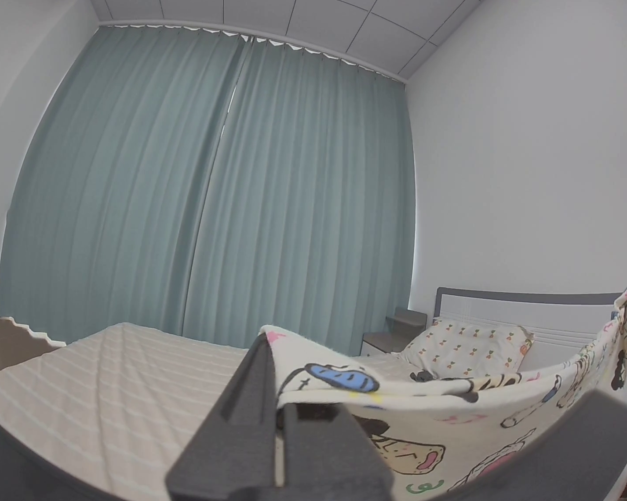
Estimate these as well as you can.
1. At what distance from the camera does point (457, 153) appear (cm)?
146.5
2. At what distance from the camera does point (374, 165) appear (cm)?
180.9
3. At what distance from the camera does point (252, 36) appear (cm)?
149.9
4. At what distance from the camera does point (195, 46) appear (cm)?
132.0
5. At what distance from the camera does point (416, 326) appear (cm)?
156.2
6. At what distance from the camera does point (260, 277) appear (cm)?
145.4
